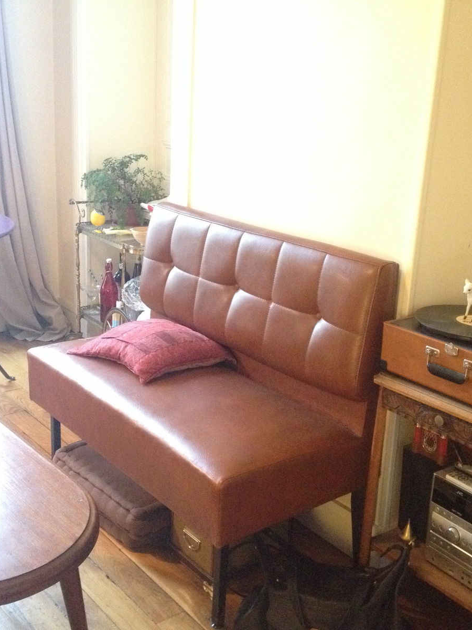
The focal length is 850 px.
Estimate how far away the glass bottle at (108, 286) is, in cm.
404.9
